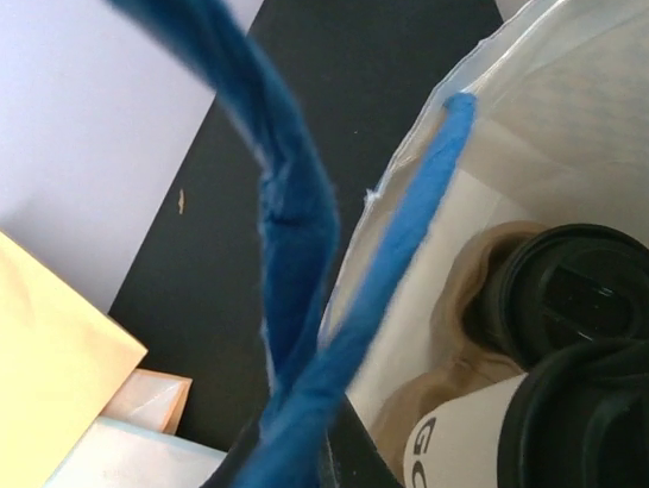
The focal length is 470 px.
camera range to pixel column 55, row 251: 56.4cm
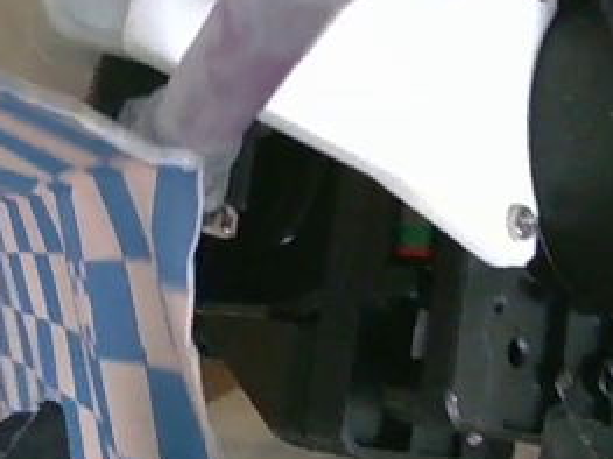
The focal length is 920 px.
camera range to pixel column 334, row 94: 11.9cm
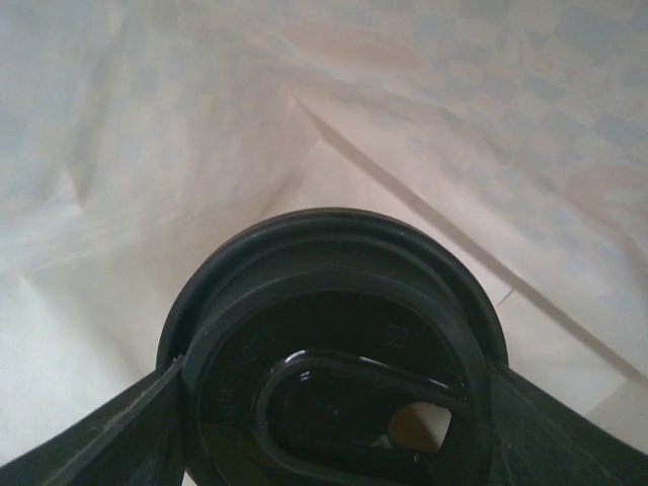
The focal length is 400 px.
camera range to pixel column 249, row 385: 8.8cm
